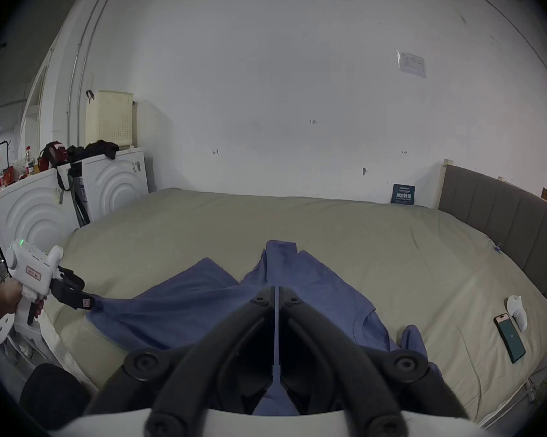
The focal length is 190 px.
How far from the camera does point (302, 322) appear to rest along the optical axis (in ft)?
0.24

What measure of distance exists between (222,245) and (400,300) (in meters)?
0.53

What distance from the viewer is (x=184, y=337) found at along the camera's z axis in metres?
0.27

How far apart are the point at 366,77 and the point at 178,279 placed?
1.33 meters

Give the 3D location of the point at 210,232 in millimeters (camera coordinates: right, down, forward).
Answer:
(-232, 55, 655)

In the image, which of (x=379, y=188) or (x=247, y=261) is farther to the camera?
(x=379, y=188)

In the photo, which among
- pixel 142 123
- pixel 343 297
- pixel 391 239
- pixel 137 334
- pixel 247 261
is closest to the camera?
pixel 137 334

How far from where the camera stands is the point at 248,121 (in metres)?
1.04

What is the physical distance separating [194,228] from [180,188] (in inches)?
30.84

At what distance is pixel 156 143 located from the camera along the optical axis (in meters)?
1.20

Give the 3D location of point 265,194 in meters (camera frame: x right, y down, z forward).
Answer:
(-0.052, -0.156, 1.199)

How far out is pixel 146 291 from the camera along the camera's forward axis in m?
0.37

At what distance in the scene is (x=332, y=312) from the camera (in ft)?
1.07

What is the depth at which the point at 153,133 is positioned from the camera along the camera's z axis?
1.18m

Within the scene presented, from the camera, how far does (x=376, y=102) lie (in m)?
0.85

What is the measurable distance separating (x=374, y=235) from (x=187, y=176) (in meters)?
1.25

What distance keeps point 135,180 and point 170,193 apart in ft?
1.06

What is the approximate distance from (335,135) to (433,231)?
2.464ft

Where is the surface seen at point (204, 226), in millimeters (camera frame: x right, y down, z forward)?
(-272, 33, 704)

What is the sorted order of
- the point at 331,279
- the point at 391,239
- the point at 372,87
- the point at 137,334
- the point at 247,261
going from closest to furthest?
the point at 137,334 < the point at 331,279 < the point at 247,261 < the point at 391,239 < the point at 372,87

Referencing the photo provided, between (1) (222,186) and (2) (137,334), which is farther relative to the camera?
(1) (222,186)

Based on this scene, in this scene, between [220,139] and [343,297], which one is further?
[220,139]

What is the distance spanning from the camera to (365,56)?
0.74 metres
